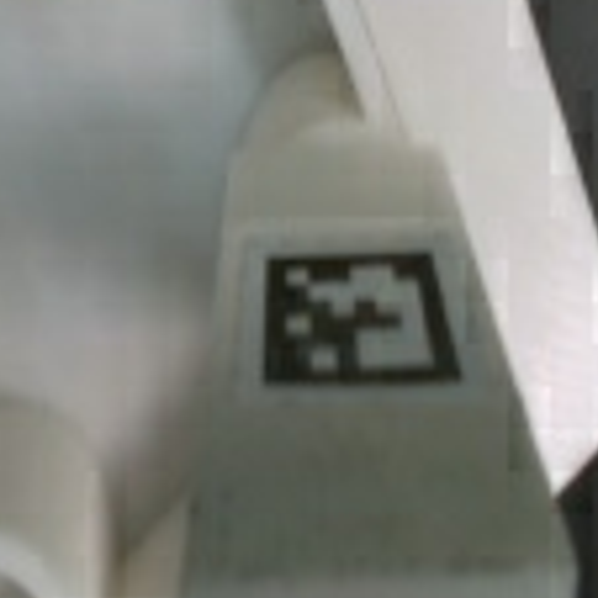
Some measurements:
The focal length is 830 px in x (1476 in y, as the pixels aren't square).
Checking: how far is pixel (145,531) from my camera right now? [centimetres] Tell me briefly.
Answer:
I'd say 16.7 centimetres.
is there a tagged block here
Write 1 for yes and 0 for no.
Answer:
1
Determine the distance from pixel (330,404) to pixel (55,415). [centimetres] Tell me briefly.
Answer:
approx 9.6 centimetres
